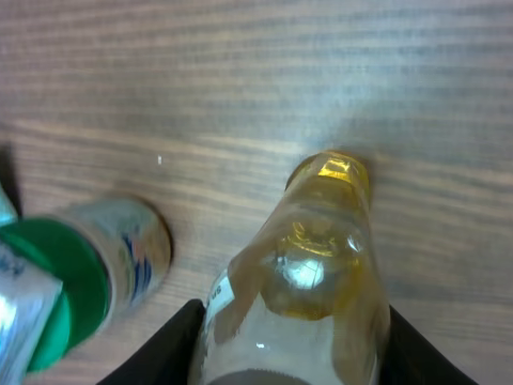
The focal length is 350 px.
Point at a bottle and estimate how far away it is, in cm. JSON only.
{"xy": [97, 242], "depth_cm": 16.3}
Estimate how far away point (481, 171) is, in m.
0.182
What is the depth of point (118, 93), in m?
0.209
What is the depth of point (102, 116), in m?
0.214
